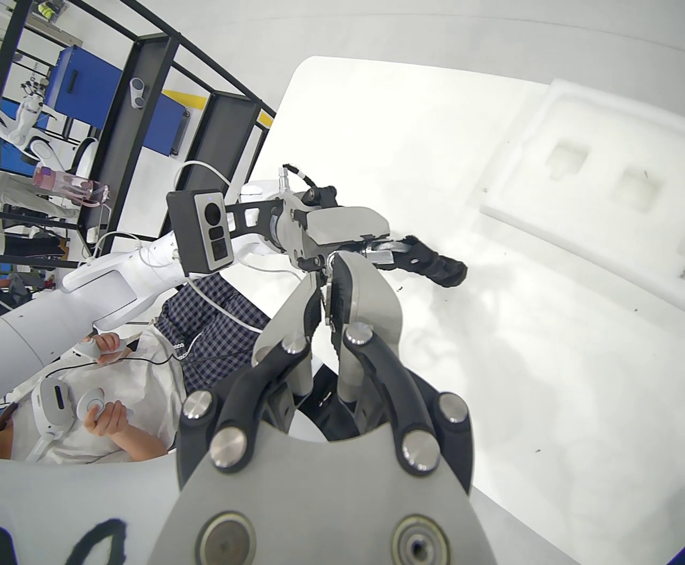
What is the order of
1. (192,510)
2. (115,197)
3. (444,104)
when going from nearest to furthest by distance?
1. (192,510)
2. (444,104)
3. (115,197)

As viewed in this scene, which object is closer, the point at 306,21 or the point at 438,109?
the point at 438,109

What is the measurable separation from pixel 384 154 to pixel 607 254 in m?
0.37

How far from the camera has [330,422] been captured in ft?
2.77

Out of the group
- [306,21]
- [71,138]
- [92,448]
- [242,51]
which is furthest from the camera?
[71,138]

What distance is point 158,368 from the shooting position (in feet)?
2.48

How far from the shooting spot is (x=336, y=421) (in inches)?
33.04

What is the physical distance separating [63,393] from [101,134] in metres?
0.92

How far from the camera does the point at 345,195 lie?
0.53 metres

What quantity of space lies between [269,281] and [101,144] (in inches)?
38.01

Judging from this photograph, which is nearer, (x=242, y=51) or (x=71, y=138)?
(x=242, y=51)

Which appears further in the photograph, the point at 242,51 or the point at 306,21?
the point at 242,51

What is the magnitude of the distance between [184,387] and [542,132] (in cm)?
102.3

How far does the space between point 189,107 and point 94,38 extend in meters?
3.01

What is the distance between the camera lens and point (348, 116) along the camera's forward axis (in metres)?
0.53

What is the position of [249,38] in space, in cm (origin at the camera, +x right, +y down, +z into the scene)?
(-59.5, -164.0, 171.4)

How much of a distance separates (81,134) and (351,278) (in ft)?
16.63

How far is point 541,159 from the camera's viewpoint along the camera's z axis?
0.34m

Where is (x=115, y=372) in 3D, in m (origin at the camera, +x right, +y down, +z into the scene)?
(-0.636, 0.293, 0.716)

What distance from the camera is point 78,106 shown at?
1485mm

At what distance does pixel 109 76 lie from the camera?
59.87 inches

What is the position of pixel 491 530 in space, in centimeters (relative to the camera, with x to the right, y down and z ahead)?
(57.2, 94.1, 83.5)

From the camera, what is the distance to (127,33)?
0.85 meters
